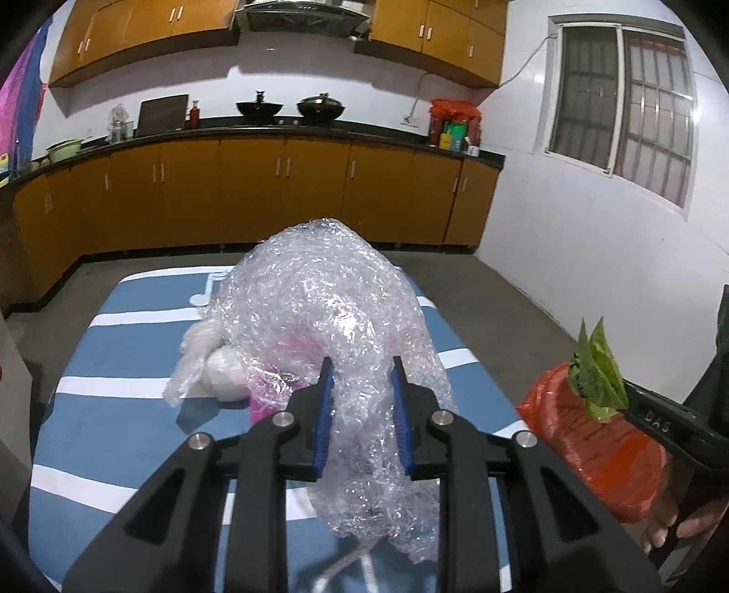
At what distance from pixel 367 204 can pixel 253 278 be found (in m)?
1.672

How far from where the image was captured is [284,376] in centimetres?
12.5

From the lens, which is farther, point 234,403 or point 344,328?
point 234,403

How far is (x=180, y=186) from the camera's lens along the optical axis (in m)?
1.266

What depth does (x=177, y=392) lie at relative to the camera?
19.4 centimetres

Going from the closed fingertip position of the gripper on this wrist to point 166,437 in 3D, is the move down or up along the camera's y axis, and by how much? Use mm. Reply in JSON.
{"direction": "down", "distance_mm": 94}

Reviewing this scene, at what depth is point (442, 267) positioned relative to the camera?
188.6 centimetres

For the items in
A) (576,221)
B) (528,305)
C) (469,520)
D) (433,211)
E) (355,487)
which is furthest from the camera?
(433,211)

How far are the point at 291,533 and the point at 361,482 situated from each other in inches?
4.65

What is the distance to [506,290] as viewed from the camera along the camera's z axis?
1733 millimetres

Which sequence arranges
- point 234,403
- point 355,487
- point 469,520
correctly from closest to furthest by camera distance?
point 469,520
point 355,487
point 234,403

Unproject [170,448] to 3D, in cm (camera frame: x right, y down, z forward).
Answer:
(-17.3, 13.5, 17.9)

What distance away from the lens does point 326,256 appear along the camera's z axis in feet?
0.496

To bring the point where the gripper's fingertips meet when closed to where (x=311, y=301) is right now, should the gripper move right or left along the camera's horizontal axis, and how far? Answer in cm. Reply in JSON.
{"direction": "left", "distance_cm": 2.3}

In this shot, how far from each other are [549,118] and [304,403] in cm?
223.0

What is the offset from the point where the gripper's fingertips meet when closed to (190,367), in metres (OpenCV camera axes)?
(-0.156, 0.028, 0.082)

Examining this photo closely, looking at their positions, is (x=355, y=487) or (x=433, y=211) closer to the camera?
(x=355, y=487)

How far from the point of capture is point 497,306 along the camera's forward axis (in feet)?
5.044

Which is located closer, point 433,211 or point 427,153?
point 427,153

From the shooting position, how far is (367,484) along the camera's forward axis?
10.0 cm

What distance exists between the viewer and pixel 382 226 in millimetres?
1821

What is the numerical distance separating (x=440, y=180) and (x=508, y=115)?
2.795 ft

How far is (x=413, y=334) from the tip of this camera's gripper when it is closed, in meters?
0.030

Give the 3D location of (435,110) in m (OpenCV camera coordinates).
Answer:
(0.587, -1.521, 1.846)

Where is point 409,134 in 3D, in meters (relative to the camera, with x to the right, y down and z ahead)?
(0.387, -1.354, 2.009)

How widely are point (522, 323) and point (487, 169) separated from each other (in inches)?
45.51

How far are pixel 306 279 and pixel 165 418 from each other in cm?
21.8
